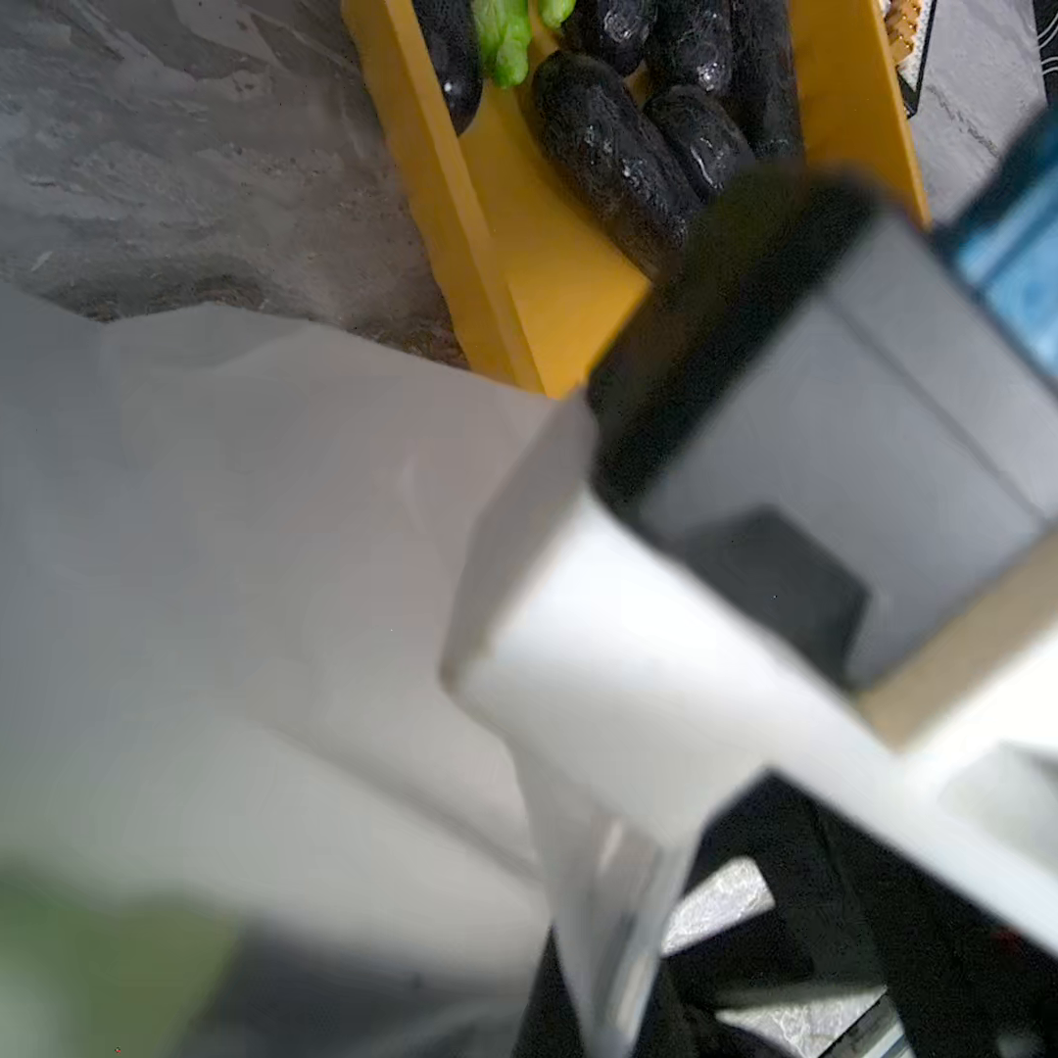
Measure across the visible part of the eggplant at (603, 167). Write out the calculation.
Real size ≈ 4.1 cm
Opposite edges: (573, 188), (657, 130)
Apparent size = √((657 - 573)² + (188 - 130)²) = 102 px
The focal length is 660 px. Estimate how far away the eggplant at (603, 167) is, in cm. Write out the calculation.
Distance from the camera = focal length × real size / apparent size = 660 × 4.1 / 102 = 26.5 cm
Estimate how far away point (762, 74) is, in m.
0.318
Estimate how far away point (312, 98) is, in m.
0.238
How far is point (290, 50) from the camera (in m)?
0.235
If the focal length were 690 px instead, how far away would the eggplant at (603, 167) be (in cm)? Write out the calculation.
Distance from the camera = focal length × real size / apparent size = 690 × 4.1 / 102 = 27.7 cm
